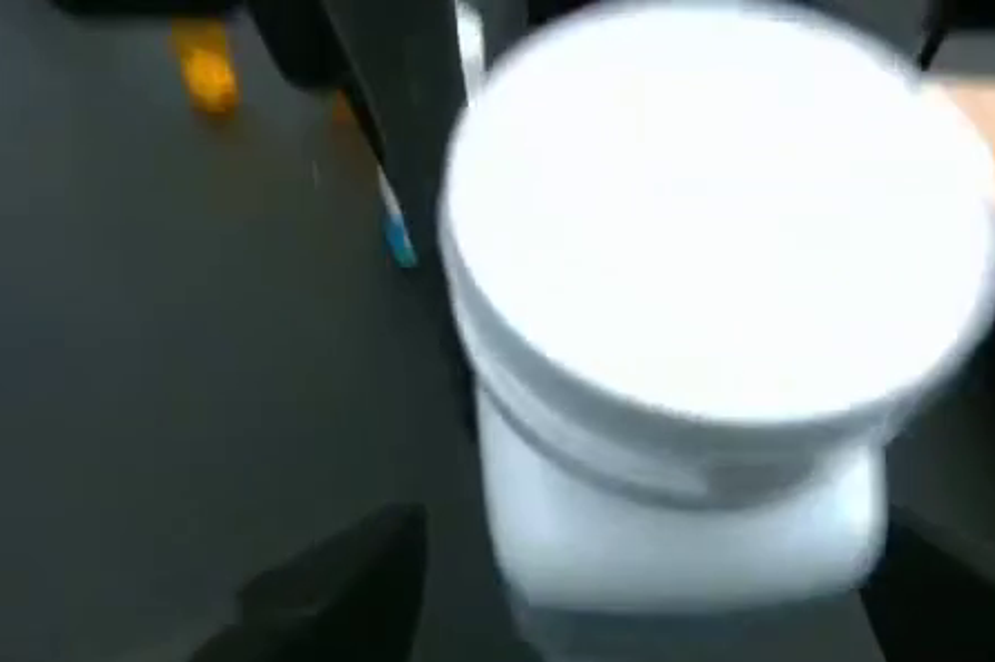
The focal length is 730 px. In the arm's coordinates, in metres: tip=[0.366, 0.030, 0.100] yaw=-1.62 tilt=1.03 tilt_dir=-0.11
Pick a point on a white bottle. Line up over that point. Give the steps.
White bottle: at (726, 246)
Going straight down, the gripper lands at: (637, 527)
Offset right in the image ≈ -0.006 m (measured in the arm's xy plane; from this camera angle, the point appears right of the landing spot)
Offset up in the image ≈ -0.013 m (measured in the arm's xy plane; from this camera angle, the point appears above the landing spot)
Image right, in the arm's axes = (cos(yaw), sin(yaw)) = (cos(-1.62), sin(-1.62)) = (-0.049, -0.999)
Image up, in the arm's axes = (-sin(yaw), cos(yaw)) = (0.999, -0.049)
Move = offset right * image right + offset up * image up = -0.006 * (-0.049, -0.999) + (-0.013) * (0.999, -0.049) = (-0.013, 0.007) m
Goal = tip + move = (0.366, 0.030) + (-0.013, 0.007) = (0.353, 0.037) m
Length of the move = sqrt((-0.013)^2 + 0.007^2) = 0.015 m
Lined up before the move (within 0.02 m)? 0.015 < 0.02, so yes
